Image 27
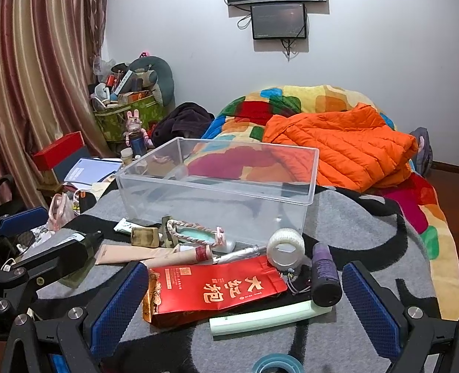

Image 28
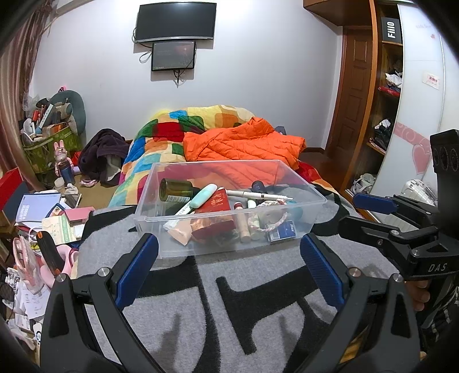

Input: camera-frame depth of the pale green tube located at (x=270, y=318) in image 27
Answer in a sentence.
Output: It's roughly 16.2 centimetres from the lens.
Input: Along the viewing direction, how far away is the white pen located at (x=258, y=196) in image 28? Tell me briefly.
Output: 31.1 centimetres, roughly.
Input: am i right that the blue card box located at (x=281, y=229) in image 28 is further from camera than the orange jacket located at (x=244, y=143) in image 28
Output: No.
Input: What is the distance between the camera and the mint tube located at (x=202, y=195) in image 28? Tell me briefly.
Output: 30.1 centimetres, roughly.
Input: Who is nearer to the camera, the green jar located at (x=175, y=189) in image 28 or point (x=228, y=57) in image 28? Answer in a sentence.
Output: It's the green jar located at (x=175, y=189) in image 28.
